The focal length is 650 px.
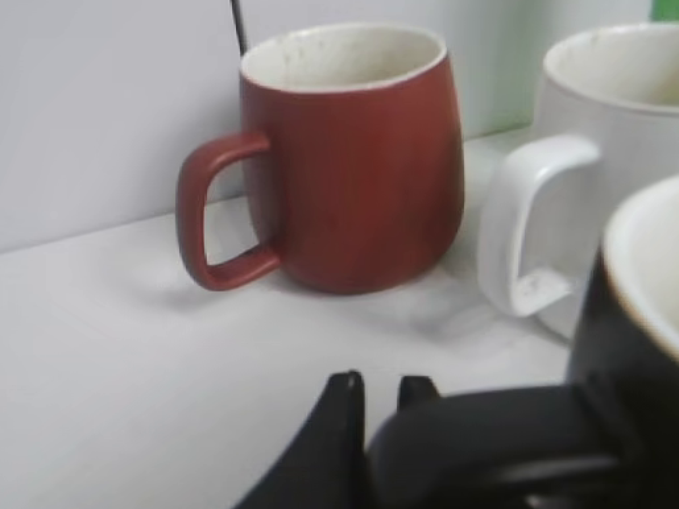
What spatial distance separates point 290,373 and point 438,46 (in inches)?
5.10

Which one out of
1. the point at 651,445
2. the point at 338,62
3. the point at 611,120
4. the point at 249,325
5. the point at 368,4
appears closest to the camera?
the point at 651,445

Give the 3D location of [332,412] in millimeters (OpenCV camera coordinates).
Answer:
(-1, 24, 100)

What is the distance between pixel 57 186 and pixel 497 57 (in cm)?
23.1

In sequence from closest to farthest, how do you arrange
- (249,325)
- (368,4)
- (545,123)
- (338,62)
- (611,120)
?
(611,120) < (545,123) < (249,325) < (338,62) < (368,4)

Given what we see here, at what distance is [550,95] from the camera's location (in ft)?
0.65

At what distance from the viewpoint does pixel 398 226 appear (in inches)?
9.26

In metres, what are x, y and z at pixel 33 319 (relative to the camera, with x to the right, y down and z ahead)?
(-0.120, 0.026, 0.262)

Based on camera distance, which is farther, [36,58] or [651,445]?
[36,58]

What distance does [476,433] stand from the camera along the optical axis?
71mm

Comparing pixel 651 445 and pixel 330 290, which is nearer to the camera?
pixel 651 445

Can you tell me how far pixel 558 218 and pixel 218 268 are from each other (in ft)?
0.40

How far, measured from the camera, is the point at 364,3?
0.31 meters

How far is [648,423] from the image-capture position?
0.230 feet

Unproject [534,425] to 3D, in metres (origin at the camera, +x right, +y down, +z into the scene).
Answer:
(0.022, 0.019, 0.071)

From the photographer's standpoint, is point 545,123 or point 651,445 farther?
point 545,123

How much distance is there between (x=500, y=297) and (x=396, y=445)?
13.3cm

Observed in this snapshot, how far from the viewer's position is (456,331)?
0.754ft

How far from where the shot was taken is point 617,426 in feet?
0.23

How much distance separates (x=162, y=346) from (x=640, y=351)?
0.20 metres

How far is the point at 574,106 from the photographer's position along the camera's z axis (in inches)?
7.33

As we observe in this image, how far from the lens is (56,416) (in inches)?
8.48
